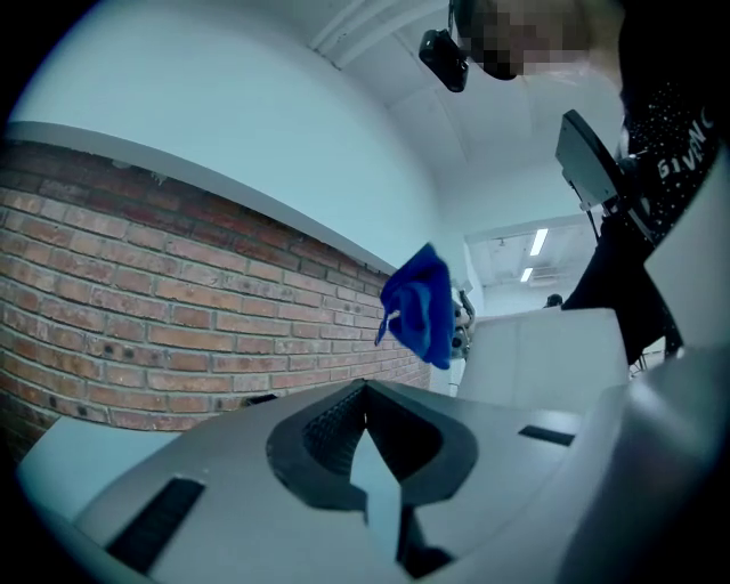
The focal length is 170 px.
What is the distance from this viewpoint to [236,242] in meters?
0.45

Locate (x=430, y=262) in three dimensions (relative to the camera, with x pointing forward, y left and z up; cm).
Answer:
(17.1, -7.0, 3.3)

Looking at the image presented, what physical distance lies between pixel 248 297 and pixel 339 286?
0.38m

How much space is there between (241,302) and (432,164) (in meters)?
2.53

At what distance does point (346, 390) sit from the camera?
0.308 feet

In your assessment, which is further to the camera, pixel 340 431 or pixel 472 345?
pixel 472 345

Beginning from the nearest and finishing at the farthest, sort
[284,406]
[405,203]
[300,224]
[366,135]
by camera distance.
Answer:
[284,406] < [300,224] < [366,135] < [405,203]

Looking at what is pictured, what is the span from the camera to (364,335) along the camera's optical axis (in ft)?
2.80

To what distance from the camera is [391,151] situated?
1.06m

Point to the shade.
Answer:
(546,357)

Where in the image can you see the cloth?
[419, 305]

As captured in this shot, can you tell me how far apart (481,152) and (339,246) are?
2.42 meters

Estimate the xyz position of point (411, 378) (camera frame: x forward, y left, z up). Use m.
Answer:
(1.206, -0.362, -0.636)

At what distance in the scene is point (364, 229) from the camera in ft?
2.34

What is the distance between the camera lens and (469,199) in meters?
1.64

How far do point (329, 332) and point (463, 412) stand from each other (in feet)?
2.18

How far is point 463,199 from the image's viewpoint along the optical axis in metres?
1.69

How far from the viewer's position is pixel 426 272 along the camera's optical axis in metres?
0.18

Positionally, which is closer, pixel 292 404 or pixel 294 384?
pixel 292 404
